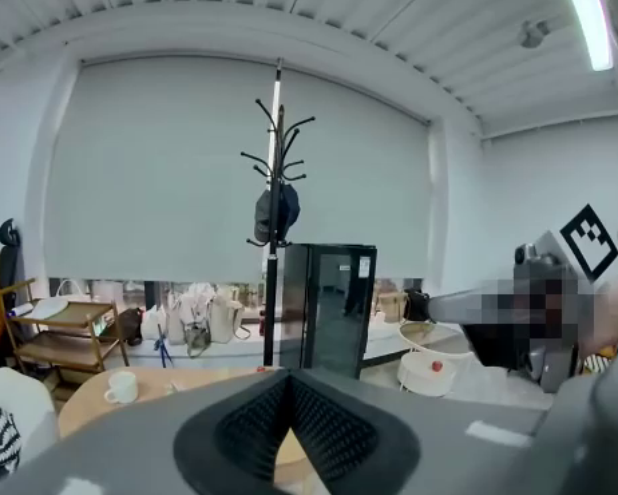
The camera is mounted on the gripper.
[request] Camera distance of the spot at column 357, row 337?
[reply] 1.03 meters
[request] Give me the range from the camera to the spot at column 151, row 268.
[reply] 1.12 meters
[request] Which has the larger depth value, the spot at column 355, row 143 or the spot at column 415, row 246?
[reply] the spot at column 415, row 246
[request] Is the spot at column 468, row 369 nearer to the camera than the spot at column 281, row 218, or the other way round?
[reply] the spot at column 281, row 218
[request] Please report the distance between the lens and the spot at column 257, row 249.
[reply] 1.40 meters
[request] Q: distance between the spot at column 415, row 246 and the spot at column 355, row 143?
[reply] 1.16 meters
